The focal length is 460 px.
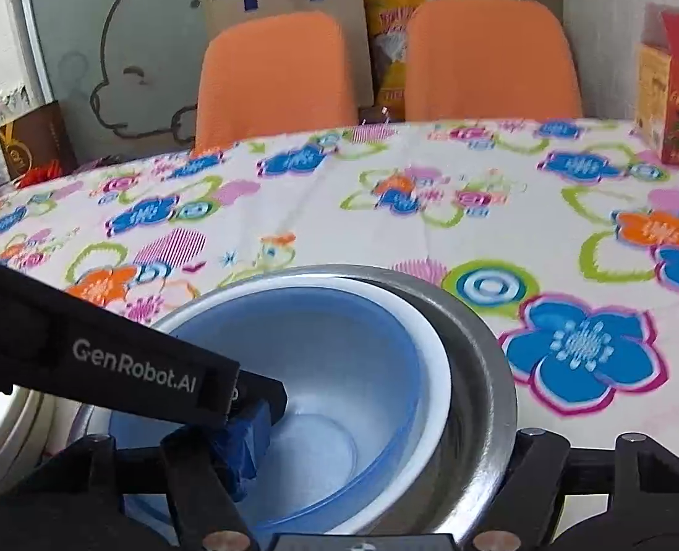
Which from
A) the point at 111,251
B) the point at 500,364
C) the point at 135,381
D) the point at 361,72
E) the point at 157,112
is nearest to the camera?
the point at 135,381

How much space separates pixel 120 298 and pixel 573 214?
33.8 centimetres

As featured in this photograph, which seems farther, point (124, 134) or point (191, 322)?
point (124, 134)

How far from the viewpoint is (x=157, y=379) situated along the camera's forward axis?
0.283 feet

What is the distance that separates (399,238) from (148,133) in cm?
158.9

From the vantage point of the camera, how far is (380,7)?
1.162m

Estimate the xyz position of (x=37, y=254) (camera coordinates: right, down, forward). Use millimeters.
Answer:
(-315, -26, 408)

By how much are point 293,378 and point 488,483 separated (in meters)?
0.088

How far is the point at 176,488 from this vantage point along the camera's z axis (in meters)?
0.071

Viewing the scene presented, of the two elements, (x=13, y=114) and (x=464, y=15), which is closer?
(x=464, y=15)

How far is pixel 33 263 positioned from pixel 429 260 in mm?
378

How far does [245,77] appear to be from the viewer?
3.072 ft

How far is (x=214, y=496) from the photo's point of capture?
6.8 cm

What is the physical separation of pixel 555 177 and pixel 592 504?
12.20 inches

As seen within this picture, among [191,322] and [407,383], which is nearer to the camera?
[407,383]

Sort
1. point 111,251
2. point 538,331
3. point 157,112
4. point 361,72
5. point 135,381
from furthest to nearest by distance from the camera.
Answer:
point 157,112 > point 361,72 > point 111,251 > point 538,331 > point 135,381

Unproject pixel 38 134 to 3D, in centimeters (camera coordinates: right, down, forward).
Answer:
(-115.2, -54.4, 143.1)

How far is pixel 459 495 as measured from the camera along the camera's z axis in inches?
3.57

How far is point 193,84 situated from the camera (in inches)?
58.46

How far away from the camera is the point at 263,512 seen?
4.98 inches

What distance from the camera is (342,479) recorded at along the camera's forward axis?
13.2 centimetres

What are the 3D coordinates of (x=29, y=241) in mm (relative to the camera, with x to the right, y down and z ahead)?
(-353, -42, 441)

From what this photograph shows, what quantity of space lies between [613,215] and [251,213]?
0.292 meters
